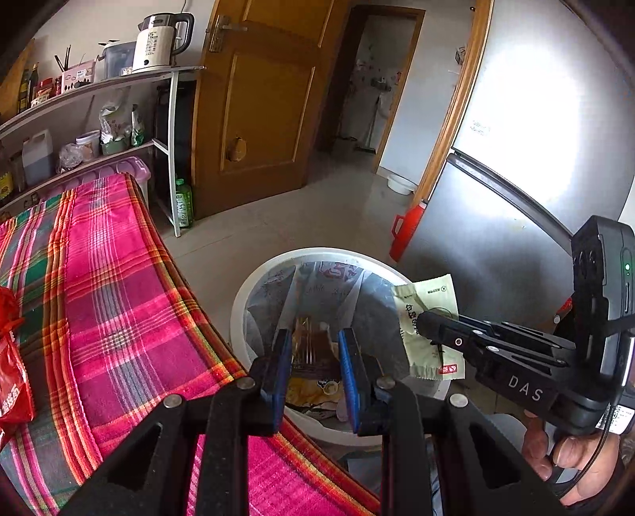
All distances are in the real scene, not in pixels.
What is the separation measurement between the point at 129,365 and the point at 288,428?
0.357 ft

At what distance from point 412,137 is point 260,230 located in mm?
1767

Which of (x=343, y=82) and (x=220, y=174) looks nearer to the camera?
(x=220, y=174)

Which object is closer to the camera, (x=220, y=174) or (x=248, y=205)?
(x=220, y=174)

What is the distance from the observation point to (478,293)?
1.786 ft

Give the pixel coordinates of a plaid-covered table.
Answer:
(119,278)

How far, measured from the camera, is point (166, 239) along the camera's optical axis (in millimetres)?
948

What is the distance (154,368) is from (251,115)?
3.823 ft

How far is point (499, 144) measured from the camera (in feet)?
1.244

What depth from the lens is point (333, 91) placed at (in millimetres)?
2147

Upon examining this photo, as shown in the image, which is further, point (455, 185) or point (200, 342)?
point (455, 185)

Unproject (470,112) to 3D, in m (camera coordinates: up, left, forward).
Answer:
(0.379, -0.368, 0.395)

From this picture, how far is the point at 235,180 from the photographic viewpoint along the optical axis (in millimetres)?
1133

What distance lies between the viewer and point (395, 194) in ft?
6.630

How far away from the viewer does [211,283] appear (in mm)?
848

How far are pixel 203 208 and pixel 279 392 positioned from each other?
118.6 cm

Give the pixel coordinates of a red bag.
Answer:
(12, 357)

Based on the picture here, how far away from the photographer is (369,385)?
0.076m

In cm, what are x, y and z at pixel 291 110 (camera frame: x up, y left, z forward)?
(87.2, 12.1, 109.7)
